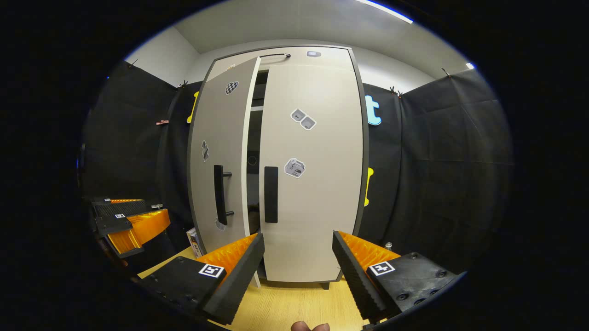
### How far from the camera would you say the point at (343, 152) is? Tell me briefly.
Somewhere near 34.1 cm.

### Give the depth of the point at (194, 174) relative to the camera. Answer in a sentence.
It's roughly 35.1 cm from the lens.

### need distance the point at (355, 67) to the point at (194, 174)
Tell me briefly.
About 61.4 cm, straight-line.

### Are the camera and the point at (355, 67) more than 80 cm apart? Return a boolean.
false

### Report the depth value at the point at (355, 102). Tell me briefly.
Looks like 33.5 cm.

### Work out how far the point at (283, 229) is from the camera's viewpoint. Tell me briefly.
35.5 cm or so.

### how far is it the point at (283, 229) to the point at (355, 102)
Tell me briefly.
Somewhere around 42.7 cm.

